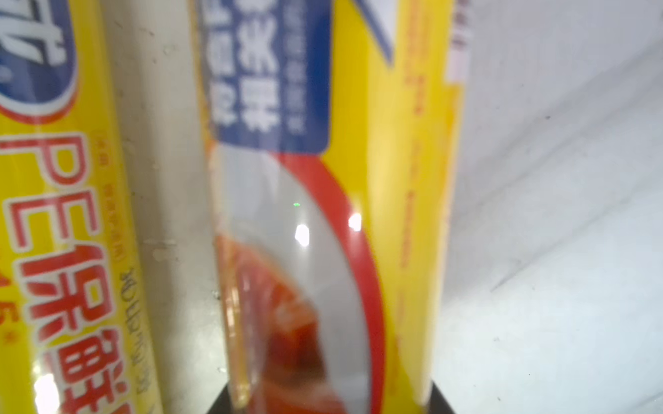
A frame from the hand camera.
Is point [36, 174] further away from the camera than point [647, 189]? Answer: Nope
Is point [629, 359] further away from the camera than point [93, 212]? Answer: Yep
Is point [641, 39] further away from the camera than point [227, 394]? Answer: Yep
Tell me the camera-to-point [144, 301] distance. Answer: 0.104m
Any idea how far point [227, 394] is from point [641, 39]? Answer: 0.173m
